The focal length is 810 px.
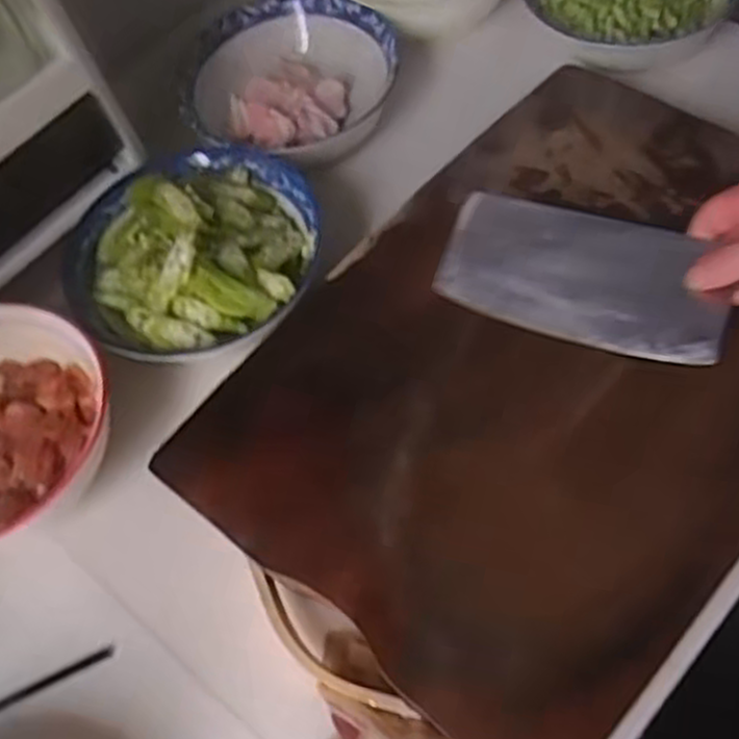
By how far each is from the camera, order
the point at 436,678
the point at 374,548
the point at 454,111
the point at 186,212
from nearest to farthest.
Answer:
the point at 436,678 → the point at 374,548 → the point at 186,212 → the point at 454,111

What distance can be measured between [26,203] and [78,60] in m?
0.106

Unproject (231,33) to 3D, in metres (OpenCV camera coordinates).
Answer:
(-0.107, -0.271, 0.737)

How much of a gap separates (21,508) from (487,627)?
301mm

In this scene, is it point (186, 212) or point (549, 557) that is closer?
point (549, 557)

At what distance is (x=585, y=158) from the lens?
0.595m

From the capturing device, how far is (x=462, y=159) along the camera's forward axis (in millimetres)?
604

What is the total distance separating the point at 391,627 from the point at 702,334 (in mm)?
245

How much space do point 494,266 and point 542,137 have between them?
15.0cm

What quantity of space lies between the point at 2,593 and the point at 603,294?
1.374 ft

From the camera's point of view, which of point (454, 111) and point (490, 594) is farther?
point (454, 111)

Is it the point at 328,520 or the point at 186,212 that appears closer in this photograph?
the point at 328,520

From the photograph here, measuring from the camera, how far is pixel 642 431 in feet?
1.507

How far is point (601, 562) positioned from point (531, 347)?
138mm

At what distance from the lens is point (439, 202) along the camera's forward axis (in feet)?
1.909

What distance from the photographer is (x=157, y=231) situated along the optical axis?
601mm

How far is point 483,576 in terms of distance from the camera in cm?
43.4

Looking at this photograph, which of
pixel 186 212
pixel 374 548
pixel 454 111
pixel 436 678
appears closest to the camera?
pixel 436 678

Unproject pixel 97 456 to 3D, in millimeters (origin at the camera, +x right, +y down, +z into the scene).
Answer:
(-170, 59, 543)

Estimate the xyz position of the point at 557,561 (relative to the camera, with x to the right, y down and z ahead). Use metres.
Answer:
(0.105, 0.107, 0.431)

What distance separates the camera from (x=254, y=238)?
1.940ft

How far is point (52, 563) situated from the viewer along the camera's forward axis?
1.765 feet

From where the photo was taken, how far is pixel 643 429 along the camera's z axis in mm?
459
